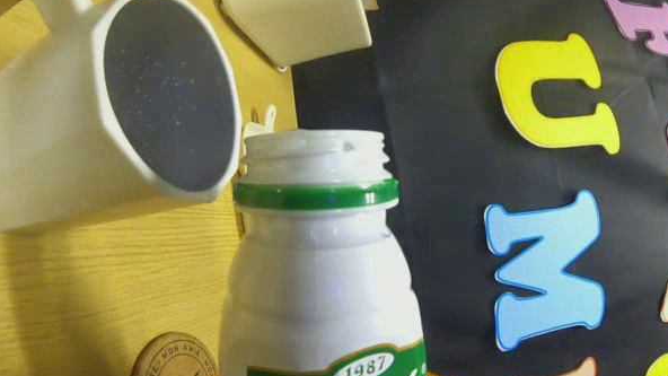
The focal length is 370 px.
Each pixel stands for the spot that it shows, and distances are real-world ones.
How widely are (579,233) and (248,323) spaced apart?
838mm

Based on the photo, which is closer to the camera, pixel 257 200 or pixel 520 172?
pixel 257 200

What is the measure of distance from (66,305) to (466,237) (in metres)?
0.72

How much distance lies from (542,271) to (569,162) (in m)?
0.29

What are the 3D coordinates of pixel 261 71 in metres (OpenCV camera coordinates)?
(-0.122, -0.229, 0.595)

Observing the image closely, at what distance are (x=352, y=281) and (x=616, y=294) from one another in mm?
917

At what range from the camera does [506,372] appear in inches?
26.73

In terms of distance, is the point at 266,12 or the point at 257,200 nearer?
the point at 257,200

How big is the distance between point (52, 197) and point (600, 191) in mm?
926

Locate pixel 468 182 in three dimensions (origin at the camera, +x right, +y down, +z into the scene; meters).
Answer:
(0.284, -0.018, 0.747)

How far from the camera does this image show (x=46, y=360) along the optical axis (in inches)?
4.58

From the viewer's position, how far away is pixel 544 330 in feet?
2.22

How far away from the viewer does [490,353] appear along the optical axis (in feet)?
2.27

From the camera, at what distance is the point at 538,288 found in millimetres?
693

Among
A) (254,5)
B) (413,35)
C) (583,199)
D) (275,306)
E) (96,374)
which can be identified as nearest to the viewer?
(275,306)

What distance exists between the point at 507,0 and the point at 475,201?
0.62 m

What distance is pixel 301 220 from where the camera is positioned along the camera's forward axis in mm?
80

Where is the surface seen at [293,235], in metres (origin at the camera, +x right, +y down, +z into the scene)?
(-0.009, 0.012, 0.080)

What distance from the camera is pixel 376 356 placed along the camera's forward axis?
0.08 m

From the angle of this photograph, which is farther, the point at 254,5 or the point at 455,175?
the point at 455,175

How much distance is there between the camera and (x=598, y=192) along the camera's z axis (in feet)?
2.28

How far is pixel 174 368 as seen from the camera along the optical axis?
198 millimetres

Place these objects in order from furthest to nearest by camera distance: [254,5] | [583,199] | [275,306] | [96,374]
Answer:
[583,199] → [254,5] → [96,374] → [275,306]
